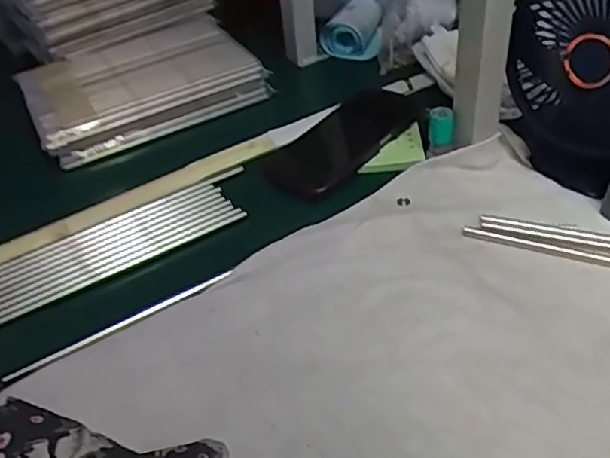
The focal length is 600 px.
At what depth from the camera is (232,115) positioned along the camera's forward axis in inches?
27.46

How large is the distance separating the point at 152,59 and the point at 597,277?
54.8 centimetres

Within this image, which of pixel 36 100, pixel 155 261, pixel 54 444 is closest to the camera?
pixel 54 444

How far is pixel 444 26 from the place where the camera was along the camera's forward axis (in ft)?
2.464

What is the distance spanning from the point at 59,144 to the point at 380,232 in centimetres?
35.0

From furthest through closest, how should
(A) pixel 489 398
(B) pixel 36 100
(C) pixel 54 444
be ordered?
(B) pixel 36 100
(A) pixel 489 398
(C) pixel 54 444

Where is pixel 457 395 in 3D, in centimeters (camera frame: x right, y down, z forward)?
(10.0, 10.9, 40.0)

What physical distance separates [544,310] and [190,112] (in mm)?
428

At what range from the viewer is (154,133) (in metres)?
0.679

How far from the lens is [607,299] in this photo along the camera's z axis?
0.440 meters

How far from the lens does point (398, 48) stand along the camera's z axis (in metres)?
0.735

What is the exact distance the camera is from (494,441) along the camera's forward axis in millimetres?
370

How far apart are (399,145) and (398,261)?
155 millimetres

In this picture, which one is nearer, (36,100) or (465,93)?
(465,93)

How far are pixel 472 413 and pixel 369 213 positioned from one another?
0.661 feet

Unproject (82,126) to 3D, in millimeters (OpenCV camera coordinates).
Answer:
(-229, -106, 618)

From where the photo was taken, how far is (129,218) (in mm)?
556

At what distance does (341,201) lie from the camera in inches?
21.51

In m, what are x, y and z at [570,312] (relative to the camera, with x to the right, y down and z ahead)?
(0.190, 0.060, 0.435)

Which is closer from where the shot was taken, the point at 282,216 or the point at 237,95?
the point at 282,216

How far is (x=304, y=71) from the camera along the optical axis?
771 millimetres

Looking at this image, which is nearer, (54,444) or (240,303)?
(54,444)

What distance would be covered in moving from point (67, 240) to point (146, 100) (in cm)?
19.1
